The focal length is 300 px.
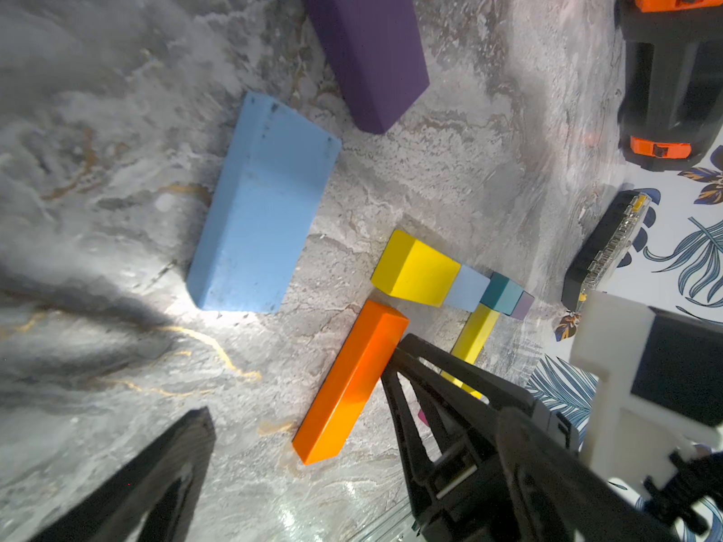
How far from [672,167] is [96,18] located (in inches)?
20.96

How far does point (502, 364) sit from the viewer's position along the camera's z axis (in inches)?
17.84

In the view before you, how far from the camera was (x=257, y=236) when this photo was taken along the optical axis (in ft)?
0.300

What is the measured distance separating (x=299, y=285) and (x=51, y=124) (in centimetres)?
8.6

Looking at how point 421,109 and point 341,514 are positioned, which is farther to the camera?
point 341,514

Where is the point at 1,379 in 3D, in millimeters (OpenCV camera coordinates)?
(-92, 26, 76)

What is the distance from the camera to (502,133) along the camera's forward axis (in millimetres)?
190

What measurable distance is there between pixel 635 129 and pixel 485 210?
0.876 feet

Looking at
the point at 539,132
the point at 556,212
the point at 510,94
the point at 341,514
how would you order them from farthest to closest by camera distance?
the point at 556,212 → the point at 341,514 → the point at 539,132 → the point at 510,94

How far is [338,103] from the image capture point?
0.107 m

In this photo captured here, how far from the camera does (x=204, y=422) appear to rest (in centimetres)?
9.4

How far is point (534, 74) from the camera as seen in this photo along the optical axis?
18.7cm

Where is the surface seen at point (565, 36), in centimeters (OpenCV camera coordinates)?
(13.3, -14.3, 19.4)

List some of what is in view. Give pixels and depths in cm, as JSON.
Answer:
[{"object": "purple block", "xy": [368, 61], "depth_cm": 9.1}, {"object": "loose light blue block", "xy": [261, 207], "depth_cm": 8.8}]

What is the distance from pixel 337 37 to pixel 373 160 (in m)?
0.048

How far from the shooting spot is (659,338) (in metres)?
0.127

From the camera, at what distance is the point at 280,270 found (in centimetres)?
10.2

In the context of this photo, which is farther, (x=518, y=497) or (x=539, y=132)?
(x=539, y=132)
